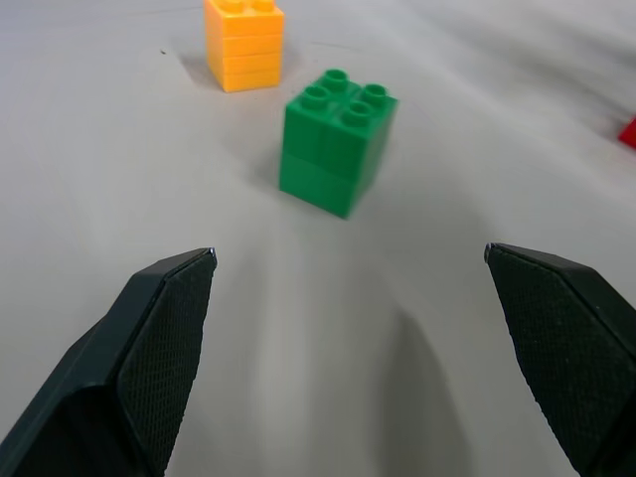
quick check: the green cube or the spot at pixel x=606, y=408 closer to cam? Don't guess: give skip if it isn't shown.
=> the spot at pixel x=606, y=408
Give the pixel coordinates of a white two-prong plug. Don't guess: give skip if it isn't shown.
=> skip
